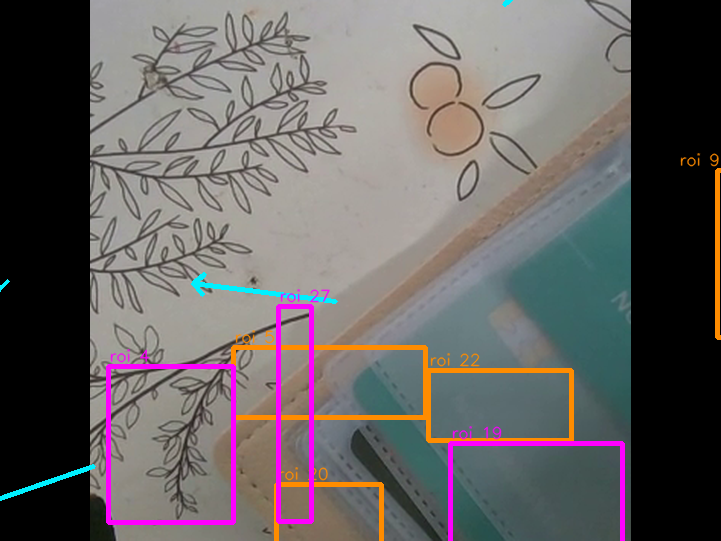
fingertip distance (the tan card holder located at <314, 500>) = 0.02 metres.
